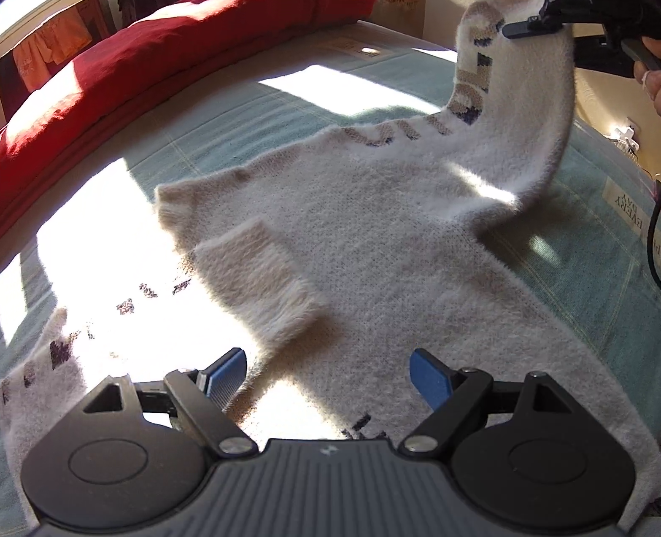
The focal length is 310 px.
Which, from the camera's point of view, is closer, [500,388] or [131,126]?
[500,388]

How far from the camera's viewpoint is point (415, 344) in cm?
19.1

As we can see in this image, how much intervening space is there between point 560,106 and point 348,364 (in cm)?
28.9

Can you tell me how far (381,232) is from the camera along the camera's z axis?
0.236 meters

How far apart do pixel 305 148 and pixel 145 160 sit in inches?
9.27

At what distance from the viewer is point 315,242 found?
0.778 feet

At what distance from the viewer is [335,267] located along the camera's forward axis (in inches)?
8.84

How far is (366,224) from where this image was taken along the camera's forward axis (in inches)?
9.49

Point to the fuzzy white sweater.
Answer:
(374, 256)

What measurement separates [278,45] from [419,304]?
63.9cm

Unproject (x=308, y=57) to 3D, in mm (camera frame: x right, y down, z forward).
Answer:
(-40, -400, 499)

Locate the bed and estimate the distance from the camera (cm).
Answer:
(197, 125), 38.5 cm

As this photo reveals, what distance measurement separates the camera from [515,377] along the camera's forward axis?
0.565ft

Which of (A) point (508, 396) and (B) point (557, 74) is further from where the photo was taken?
(B) point (557, 74)

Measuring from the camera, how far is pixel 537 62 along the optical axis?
19.4 centimetres

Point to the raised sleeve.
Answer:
(518, 112)

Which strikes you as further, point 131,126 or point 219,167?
point 131,126

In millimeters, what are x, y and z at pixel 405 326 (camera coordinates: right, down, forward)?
(49, 37, 197)

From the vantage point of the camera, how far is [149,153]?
36.4 cm

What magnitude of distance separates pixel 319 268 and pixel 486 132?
0.250 m
